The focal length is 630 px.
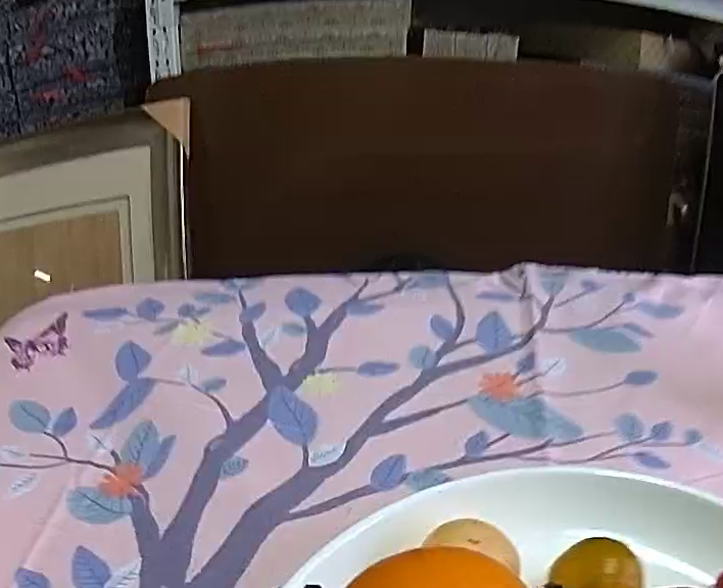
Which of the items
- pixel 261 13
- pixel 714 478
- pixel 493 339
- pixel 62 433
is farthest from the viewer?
pixel 261 13

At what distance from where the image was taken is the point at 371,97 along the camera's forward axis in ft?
3.285

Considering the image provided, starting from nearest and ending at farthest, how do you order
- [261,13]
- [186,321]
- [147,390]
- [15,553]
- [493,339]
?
[15,553]
[147,390]
[493,339]
[186,321]
[261,13]

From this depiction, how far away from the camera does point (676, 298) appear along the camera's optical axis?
0.479 m

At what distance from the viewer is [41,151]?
102.5 cm

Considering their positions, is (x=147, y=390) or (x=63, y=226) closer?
(x=147, y=390)

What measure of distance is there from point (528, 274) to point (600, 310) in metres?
0.075

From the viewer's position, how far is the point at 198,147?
103.1 centimetres

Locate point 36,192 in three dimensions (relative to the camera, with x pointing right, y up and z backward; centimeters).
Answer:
(-58.9, 21.5, -103.5)

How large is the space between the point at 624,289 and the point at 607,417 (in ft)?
0.590

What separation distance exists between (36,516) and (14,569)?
0.037 meters

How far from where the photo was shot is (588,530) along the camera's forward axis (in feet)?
0.804

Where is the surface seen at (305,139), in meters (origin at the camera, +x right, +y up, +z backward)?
(-0.094, 0.259, -1.022)

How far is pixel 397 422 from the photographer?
348 millimetres

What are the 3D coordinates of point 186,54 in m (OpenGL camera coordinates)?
(-0.315, 0.442, -1.047)

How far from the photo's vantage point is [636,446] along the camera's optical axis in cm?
31.8

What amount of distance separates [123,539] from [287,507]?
0.085 meters

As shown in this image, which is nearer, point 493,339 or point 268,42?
point 493,339

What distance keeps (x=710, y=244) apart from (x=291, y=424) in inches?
34.52

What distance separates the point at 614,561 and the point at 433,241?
0.874m

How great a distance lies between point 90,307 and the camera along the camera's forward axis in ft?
1.655

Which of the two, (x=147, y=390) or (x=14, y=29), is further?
(x=14, y=29)

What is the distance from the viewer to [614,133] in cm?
98.1
